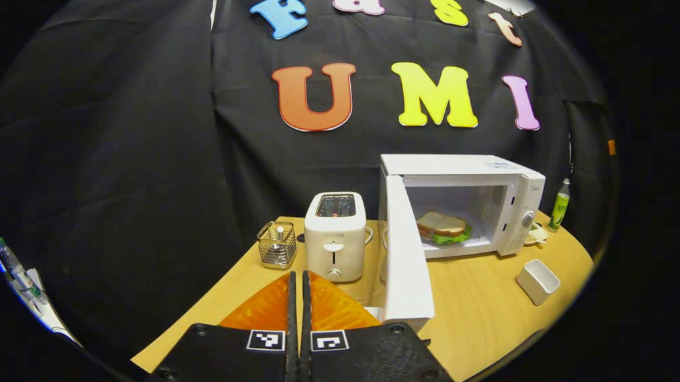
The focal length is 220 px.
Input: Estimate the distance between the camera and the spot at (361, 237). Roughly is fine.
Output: approximately 15 inches
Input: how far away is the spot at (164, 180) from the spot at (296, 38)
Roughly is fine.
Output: approximately 30 inches
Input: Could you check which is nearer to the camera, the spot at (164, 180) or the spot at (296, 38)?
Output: the spot at (164, 180)
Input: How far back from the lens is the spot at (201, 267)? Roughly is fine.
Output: approximately 25 inches
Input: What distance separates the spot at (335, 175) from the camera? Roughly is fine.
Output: approximately 30 inches
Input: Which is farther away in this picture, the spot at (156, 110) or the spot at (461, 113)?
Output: the spot at (461, 113)
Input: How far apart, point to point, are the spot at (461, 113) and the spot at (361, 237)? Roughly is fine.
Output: approximately 28 inches
